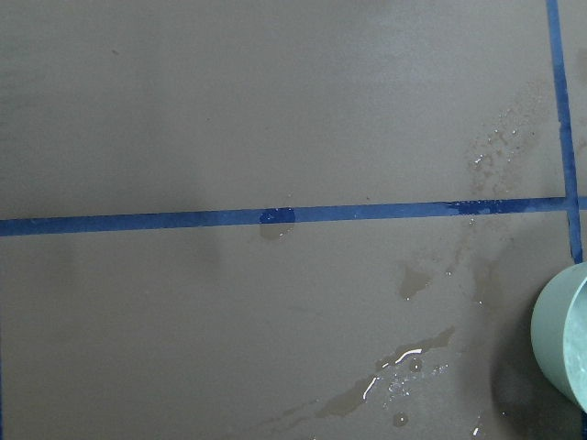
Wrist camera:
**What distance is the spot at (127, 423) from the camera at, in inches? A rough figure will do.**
10 in

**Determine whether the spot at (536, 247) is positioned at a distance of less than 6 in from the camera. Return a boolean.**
false

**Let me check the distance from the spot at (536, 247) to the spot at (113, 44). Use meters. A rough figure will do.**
0.32 m

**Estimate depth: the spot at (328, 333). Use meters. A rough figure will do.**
0.28 m

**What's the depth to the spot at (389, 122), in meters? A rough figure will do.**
0.30 m

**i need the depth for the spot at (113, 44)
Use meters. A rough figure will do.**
0.27 m

